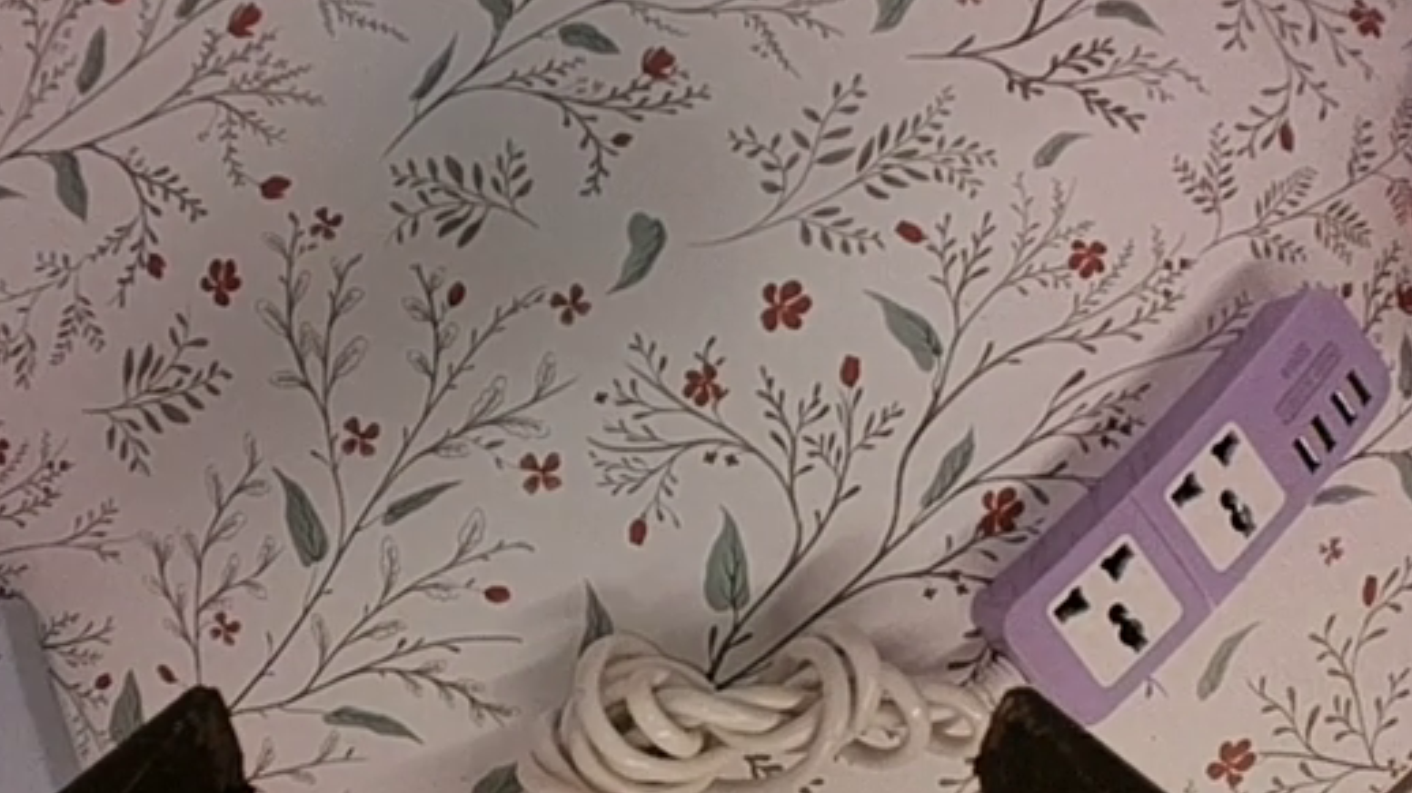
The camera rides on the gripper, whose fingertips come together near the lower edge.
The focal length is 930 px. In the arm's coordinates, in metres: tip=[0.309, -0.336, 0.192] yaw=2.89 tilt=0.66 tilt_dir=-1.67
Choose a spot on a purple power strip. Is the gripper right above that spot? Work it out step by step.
Purple power strip: at (1121, 579)
Spot straight below the gripper: (679, 581)
Error right in the image ≈ 0.131 m
Error up in the image ≈ -0.003 m
Image right, in the arm's axes = (cos(yaw), sin(yaw)) = (cos(2.89), sin(2.89)) = (-0.969, 0.249)
Image up, in the arm's axes = (-sin(yaw), cos(yaw)) = (-0.249, -0.969)
Move = error right × image right + error up × image up = 0.131 × (-0.969, 0.249) + (-0.003) × (-0.249, -0.969) = (-0.126, 0.036) m
Goal = tip + move = (0.309, -0.336) + (-0.126, 0.036) = (0.183, -0.300) m
Distance to move = √((-0.126)² + 0.036²) = 0.131 m
Lined up (within 0.02 m)? 0.131 ≥ 0.02, so no
